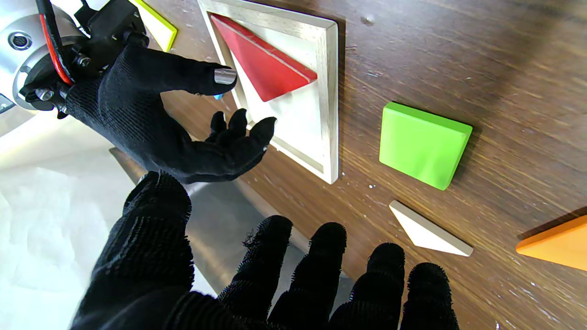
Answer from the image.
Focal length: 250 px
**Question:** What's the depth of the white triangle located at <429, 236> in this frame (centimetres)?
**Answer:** about 21.0 centimetres

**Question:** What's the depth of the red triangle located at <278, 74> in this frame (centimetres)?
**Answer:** about 21.8 centimetres

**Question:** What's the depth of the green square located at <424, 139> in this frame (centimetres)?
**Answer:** about 15.1 centimetres

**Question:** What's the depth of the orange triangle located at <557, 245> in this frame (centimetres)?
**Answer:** about 13.0 centimetres

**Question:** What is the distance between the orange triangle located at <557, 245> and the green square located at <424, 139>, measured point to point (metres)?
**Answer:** about 0.087 metres

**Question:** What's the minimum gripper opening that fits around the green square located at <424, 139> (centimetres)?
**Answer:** about 5.0 centimetres

